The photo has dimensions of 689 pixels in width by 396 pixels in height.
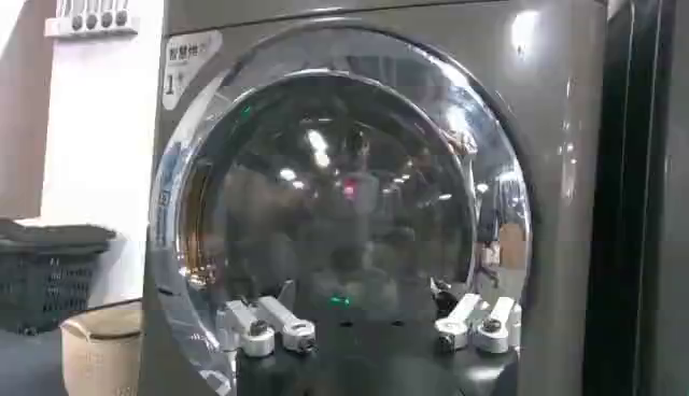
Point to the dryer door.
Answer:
(334, 204)

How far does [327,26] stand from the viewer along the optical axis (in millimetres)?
525

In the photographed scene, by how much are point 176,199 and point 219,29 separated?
285mm

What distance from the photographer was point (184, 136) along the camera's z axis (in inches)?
22.35

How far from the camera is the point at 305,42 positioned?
530mm

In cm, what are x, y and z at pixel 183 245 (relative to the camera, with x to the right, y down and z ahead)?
(-26.9, 7.0, 57.5)

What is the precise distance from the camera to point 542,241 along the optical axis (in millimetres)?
445

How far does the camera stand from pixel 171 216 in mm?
573

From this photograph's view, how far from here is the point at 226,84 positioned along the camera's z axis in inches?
21.83

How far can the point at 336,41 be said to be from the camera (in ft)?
1.700

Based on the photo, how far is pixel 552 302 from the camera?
1.447 feet

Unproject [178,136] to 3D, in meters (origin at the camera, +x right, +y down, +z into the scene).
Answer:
(-0.276, -0.109, 0.571)
